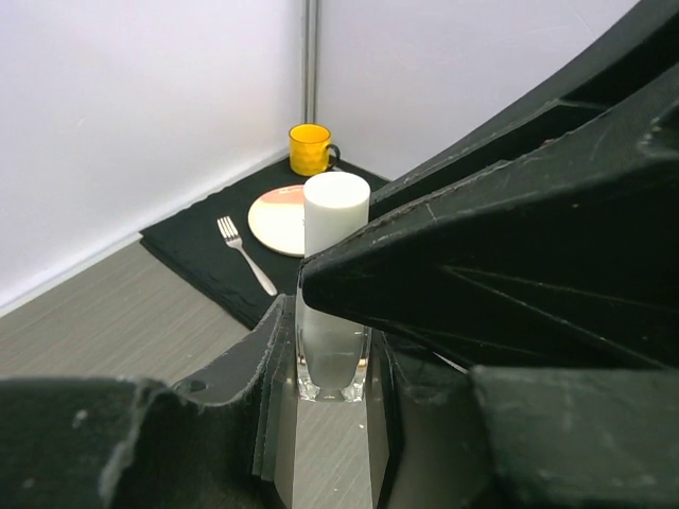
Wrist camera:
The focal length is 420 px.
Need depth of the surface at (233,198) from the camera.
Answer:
roughly 0.825 m
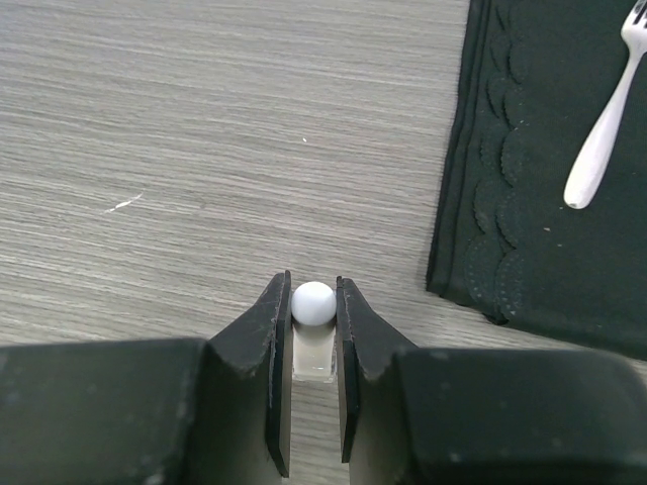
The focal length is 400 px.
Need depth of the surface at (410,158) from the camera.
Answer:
roughly 0.231 m
